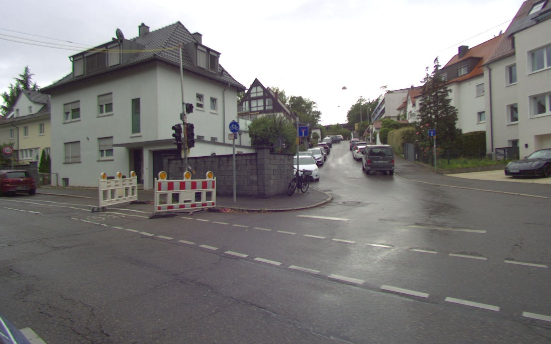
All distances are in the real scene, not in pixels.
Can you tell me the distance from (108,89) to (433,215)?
2140cm

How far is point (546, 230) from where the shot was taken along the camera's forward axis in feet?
21.3

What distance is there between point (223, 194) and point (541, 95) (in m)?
24.3

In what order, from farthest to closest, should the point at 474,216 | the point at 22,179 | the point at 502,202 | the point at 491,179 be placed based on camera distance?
the point at 22,179 → the point at 491,179 → the point at 502,202 → the point at 474,216

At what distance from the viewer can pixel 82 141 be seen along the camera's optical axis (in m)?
23.7

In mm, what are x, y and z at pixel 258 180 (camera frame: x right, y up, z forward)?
(-659, -310, 12842)

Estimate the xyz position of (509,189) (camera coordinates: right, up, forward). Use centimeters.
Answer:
(917, -67, 1326)

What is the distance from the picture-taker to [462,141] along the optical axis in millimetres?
26465

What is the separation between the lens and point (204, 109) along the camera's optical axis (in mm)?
23306

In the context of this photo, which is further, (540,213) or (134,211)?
(134,211)

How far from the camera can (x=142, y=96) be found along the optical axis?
20.4m

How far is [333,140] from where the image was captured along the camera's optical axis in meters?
77.9

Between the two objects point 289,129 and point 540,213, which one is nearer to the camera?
point 540,213

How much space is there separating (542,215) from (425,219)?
271 centimetres

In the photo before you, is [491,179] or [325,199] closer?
[325,199]

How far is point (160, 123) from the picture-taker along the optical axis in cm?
1997

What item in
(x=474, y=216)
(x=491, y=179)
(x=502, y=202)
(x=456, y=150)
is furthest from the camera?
(x=456, y=150)

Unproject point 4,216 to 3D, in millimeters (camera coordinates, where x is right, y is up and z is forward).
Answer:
(-8863, -1399, 10734)

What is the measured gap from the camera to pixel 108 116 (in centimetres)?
2209

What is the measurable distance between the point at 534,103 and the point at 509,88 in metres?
3.24

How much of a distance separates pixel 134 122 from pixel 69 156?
7.62 m

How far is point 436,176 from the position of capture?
808 inches

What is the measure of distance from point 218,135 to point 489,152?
21.9m
